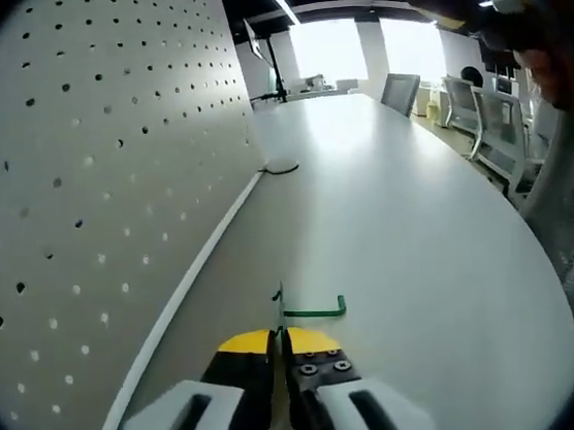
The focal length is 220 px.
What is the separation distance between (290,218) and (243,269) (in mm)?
77

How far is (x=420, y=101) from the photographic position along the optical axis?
13.443 feet

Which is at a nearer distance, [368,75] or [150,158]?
[150,158]

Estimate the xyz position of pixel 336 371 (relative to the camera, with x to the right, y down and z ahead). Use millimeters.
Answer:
(18, 54, 60)

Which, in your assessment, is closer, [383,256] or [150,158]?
[150,158]

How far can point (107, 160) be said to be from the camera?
97 millimetres

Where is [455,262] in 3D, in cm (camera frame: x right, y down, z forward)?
(13.3, 3.4, 13.0)

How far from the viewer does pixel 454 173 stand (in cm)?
24.0

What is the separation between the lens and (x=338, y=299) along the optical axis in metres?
0.133

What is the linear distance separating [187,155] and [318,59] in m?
5.770

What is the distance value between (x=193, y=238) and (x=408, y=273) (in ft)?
0.582

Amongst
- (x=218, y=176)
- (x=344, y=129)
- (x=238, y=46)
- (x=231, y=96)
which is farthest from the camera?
(x=238, y=46)

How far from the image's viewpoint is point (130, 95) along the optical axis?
0.349 ft

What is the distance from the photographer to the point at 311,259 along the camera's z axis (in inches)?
6.68

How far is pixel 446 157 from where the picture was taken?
28.8cm

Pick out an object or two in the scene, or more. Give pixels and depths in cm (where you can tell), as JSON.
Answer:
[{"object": "pale grey counter", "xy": [427, 243], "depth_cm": 15.4}, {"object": "small green metal hook", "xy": [313, 312], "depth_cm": 12.8}, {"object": "large white perforated mounting plate", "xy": [87, 182]}]

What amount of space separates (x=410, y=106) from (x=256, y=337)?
0.812 metres

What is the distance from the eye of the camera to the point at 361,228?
18.8 cm
